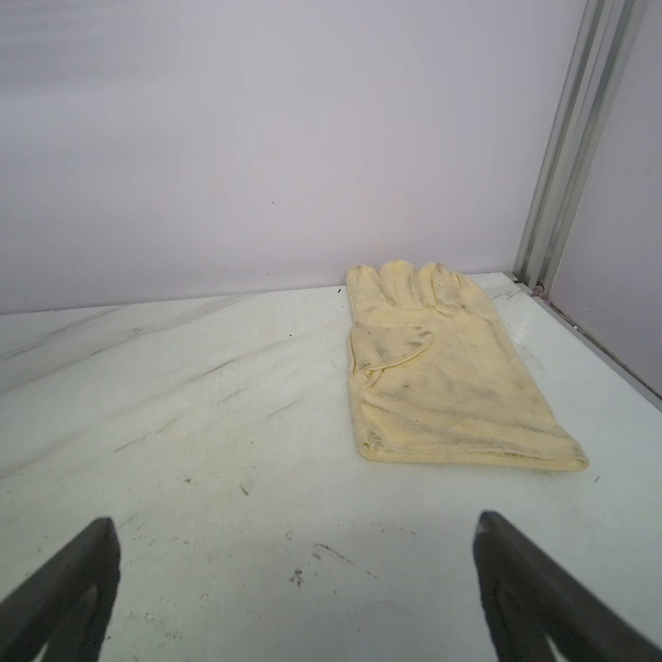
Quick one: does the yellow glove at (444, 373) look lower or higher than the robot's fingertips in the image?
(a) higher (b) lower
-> a
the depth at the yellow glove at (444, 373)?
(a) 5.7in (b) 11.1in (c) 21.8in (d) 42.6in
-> b
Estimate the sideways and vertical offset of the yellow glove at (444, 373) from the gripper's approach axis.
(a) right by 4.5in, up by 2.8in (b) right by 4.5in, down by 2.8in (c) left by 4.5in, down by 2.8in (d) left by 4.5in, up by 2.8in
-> b
